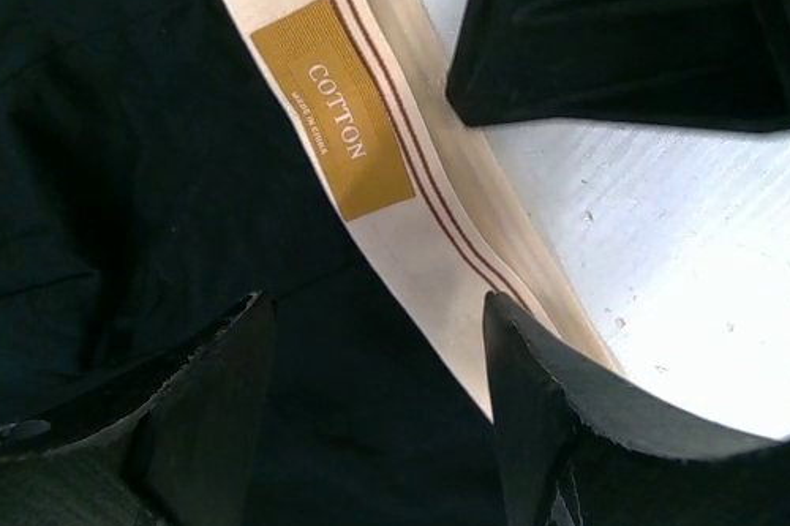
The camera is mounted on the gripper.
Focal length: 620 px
does the gripper's pointing line pass within 5cm of the black cloth at (108, 179)
Reply YES or NO.
NO

The gripper tips — how far from the ochre label at (307, 51)? Use cm. Just the number.
6.5

Project the fingertip-to-black cloth at (108, 179) vector onto the approach axis: how long is it? Use cm. Just the number.
4.1

